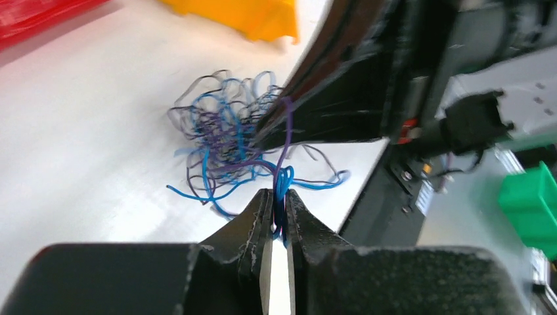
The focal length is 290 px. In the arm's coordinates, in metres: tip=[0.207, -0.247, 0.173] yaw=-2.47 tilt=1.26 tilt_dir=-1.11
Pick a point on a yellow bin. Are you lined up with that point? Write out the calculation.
Yellow bin: at (261, 18)
Where the gripper would land if lowered vertically: (195, 222)
Gap right in the image ≈ 0.041 m
Gap up in the image ≈ 0.230 m
Image right, in the arm's axes = (cos(yaw), sin(yaw)) = (cos(-2.47), sin(-2.47)) = (-0.783, -0.622)
Image up, in the arm's axes = (-sin(yaw), cos(yaw)) = (0.622, -0.783)
Move = gap right × image right + gap up × image up = 0.041 × (-0.783, -0.622) + 0.230 × (0.622, -0.783) = (0.111, -0.206) m
Goal = tip + move = (0.207, -0.247) + (0.111, -0.206) = (0.318, -0.453) m
Length of the move = √(0.111² + (-0.206)²) = 0.234 m
Lined up (within 0.02 m)? 0.234 ≥ 0.02, so no
